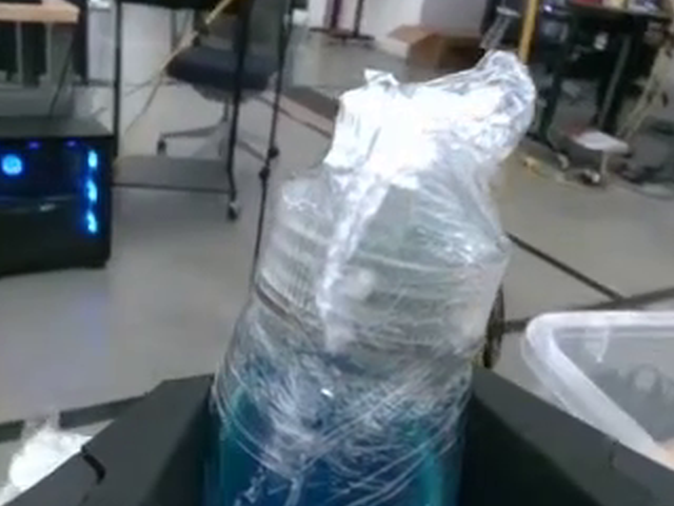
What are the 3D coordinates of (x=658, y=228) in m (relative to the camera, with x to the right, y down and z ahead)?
(1.610, -0.121, 3.670)

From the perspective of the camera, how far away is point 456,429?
0.284 feet

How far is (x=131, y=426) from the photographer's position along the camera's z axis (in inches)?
3.11

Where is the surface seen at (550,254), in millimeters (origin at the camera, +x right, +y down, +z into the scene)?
(925, 6, 3132)

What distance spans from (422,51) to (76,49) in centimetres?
455.3

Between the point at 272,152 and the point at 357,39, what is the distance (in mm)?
3604

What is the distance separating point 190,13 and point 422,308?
2.88 metres

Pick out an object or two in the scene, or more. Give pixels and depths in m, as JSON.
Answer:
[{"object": "blue soap bottle", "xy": [365, 378], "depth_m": 0.078}]

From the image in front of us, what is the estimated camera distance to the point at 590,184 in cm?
421.3

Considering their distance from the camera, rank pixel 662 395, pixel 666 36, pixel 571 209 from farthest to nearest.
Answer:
pixel 666 36 > pixel 571 209 > pixel 662 395

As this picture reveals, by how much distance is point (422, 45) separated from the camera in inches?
254.65

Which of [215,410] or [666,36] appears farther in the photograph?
[666,36]

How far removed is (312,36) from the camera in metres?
6.91

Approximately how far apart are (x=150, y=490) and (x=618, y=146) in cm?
465.6

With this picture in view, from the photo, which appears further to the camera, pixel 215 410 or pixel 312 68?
pixel 312 68

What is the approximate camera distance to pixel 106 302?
211.7 centimetres

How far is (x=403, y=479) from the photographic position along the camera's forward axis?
80 millimetres

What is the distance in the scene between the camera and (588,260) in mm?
3144
